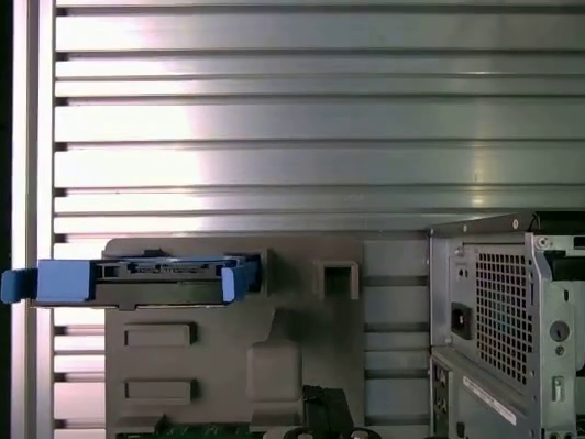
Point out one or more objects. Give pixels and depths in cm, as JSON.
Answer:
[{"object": "disk", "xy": [132, 278], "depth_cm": 21.9}, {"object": "rack", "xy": [221, 404], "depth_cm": 35.8}]

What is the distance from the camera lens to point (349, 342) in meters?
0.364

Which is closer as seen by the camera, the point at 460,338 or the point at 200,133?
the point at 460,338

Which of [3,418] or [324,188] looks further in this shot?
[3,418]

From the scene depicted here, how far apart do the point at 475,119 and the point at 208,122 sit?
0.234 m

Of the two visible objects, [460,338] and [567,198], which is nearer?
[460,338]

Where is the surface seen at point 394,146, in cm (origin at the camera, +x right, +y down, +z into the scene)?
(8.9, -6.3, 38.0)

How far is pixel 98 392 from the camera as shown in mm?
366

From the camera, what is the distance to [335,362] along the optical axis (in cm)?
36.3

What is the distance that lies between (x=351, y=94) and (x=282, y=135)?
0.071 metres

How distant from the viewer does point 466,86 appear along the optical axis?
1.256ft

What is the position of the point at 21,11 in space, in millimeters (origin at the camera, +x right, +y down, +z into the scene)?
(-237, -182, 387)

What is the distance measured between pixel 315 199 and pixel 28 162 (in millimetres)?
251

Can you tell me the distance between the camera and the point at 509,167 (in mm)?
378

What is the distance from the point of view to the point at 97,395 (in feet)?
1.202

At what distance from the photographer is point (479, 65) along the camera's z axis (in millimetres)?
384

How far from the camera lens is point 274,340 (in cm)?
24.0

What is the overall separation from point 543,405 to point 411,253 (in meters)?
0.187
